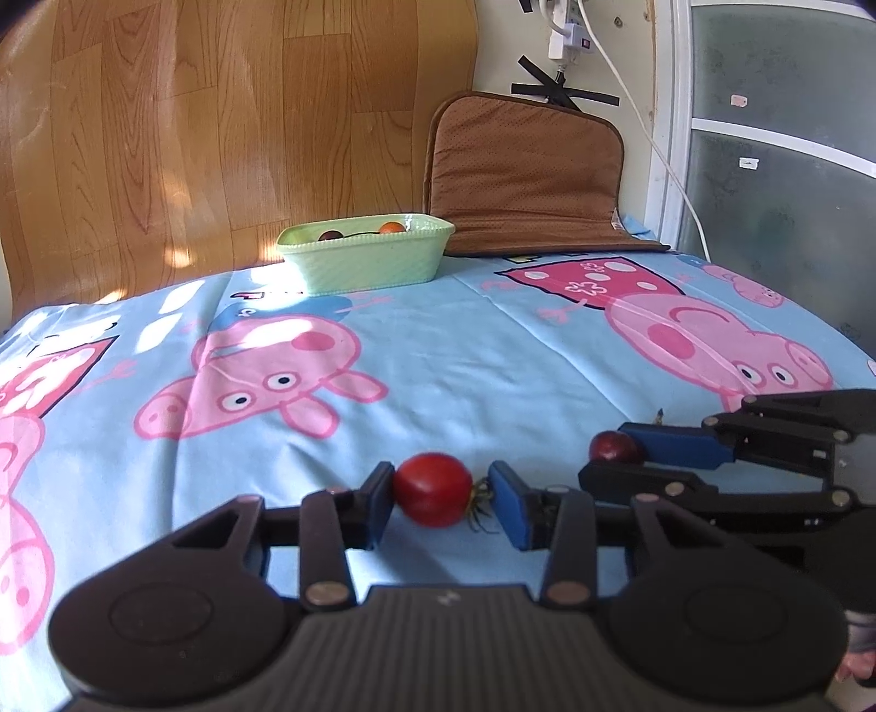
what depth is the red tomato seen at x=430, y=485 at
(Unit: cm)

Its depth is about 13.8cm.

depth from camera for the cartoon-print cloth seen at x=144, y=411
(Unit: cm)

Estimated at 20.5cm.

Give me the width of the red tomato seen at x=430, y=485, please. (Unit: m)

Somewhere near 0.028m.

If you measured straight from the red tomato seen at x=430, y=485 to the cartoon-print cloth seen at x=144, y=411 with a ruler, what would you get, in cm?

19.8cm

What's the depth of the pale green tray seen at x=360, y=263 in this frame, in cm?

The depth is 35.5cm.

